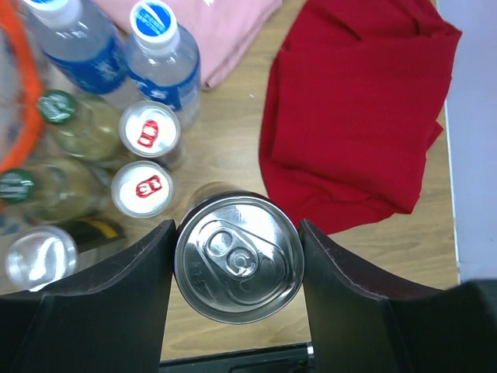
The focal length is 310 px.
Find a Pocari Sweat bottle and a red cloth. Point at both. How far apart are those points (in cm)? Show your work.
Pocari Sweat bottle: at (163, 56), depth ~ 22.5 cm
Red cloth: at (361, 70), depth ~ 41.4 cm
Difference across the image ~ 22.5 cm
Depth difference = 41.4 - 22.5 = 18.9 cm
Total distance = sqrt(difference across the image**2 + depth difference**2) = sqrt(22.5**2 + 18.9**2) = 29.4 cm
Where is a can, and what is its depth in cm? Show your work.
Location: (238, 256)
Edge pixels: (178, 236), (302, 280)
Apparent size = sqrt((302 - 178)**2 + (280 - 236)**2) = 132 px
Real size ~ 5.4 cm
Depth = focal length * real size / apparent size = 310 * 5.4 / 132 = 12.7 cm
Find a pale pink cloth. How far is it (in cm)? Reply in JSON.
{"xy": [225, 26], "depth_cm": 40.4}
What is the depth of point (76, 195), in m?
0.270
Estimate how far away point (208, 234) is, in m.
0.123
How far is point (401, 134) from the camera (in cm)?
41.4
